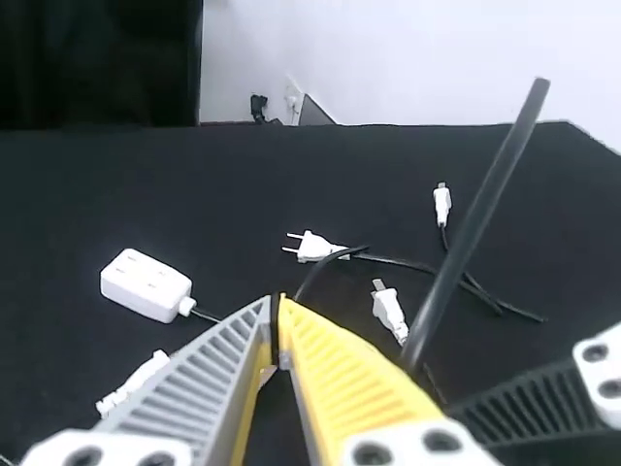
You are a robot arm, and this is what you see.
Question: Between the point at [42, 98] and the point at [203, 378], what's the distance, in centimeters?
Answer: approx. 52.7 cm

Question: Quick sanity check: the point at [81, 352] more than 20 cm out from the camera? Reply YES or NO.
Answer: YES

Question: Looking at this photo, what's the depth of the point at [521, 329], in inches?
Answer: approx. 12.8 in

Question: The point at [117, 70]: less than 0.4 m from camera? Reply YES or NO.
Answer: NO

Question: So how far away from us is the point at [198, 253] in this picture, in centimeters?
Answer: approx. 32.9 cm

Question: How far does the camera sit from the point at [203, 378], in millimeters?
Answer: approx. 91 mm

